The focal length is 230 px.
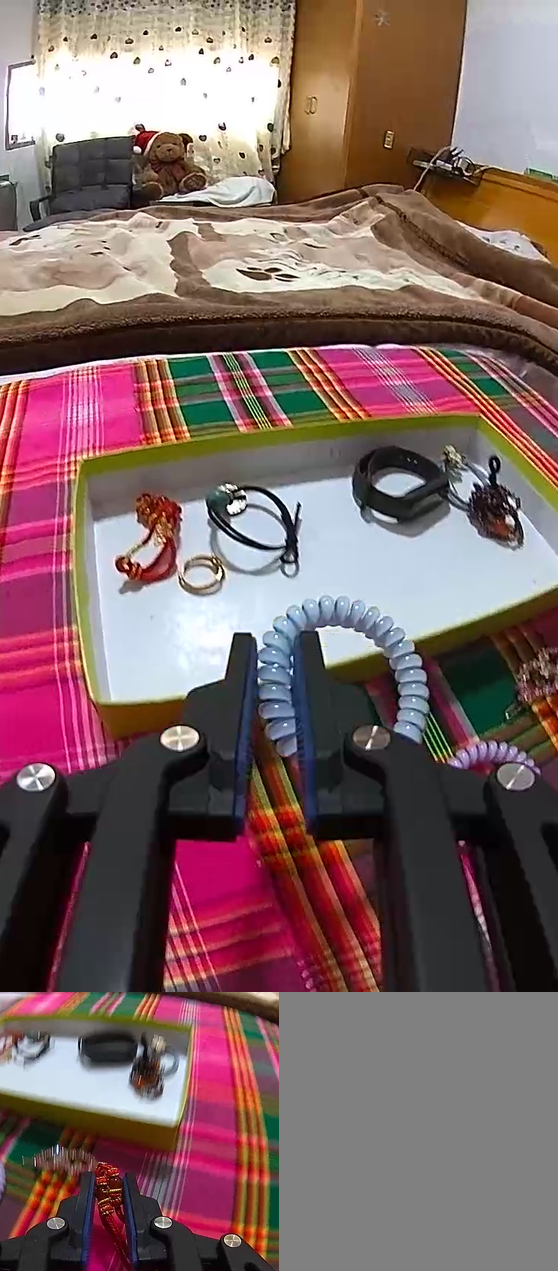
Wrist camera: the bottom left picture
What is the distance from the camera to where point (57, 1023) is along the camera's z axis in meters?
0.265

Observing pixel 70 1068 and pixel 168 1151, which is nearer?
pixel 168 1151

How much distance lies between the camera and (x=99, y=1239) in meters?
0.130

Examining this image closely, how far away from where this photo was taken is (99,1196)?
0.117 meters

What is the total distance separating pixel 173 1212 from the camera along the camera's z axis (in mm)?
144

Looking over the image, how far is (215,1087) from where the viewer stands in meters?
0.218

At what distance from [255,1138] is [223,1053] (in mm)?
126

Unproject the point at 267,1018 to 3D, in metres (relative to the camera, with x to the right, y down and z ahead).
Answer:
(0.305, -0.251, 0.416)

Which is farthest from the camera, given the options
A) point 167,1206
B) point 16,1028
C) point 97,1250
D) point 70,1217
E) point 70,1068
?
point 16,1028

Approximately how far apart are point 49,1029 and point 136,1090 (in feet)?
0.552

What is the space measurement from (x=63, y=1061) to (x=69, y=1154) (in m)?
0.126

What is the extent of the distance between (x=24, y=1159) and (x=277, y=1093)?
0.850ft

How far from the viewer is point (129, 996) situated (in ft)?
1.203

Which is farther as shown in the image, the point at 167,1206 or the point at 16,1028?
the point at 16,1028

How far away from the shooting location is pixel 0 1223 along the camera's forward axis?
0.423 feet

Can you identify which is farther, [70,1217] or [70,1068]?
[70,1068]

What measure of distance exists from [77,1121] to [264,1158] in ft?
0.514

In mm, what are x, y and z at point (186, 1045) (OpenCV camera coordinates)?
(56, -97, 244)

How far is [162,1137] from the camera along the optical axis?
0.159 metres

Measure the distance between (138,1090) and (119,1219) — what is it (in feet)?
0.413

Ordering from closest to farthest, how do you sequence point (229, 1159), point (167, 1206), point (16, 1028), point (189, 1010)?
point (167, 1206), point (229, 1159), point (16, 1028), point (189, 1010)

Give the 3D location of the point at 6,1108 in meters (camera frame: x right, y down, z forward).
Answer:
(-0.124, -0.021, 0.187)

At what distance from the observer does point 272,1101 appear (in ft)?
0.686
